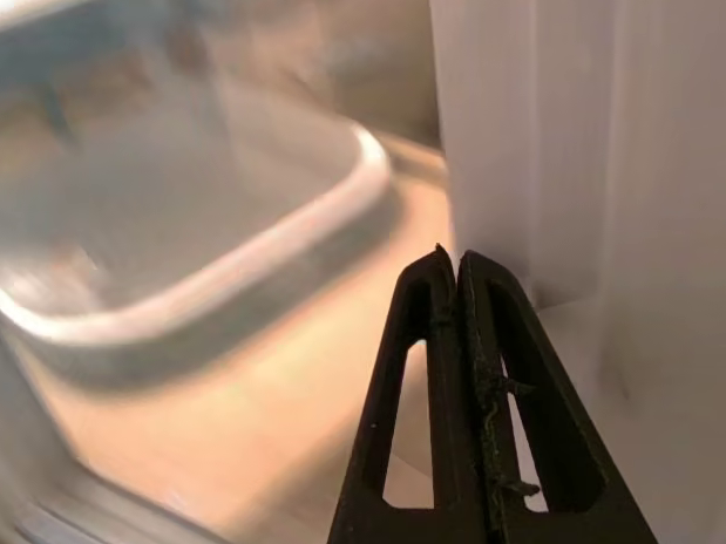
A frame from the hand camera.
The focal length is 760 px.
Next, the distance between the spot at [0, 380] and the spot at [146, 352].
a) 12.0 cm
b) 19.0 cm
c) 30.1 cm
b) 19.0 cm

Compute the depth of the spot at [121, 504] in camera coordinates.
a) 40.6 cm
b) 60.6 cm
a) 40.6 cm

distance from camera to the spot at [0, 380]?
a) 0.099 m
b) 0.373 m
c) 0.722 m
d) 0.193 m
b) 0.373 m

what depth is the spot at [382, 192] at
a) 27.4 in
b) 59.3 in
a) 27.4 in

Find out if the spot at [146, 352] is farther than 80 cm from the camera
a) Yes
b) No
b) No

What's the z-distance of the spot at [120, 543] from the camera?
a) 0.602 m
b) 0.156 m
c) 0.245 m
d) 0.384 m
d) 0.384 m

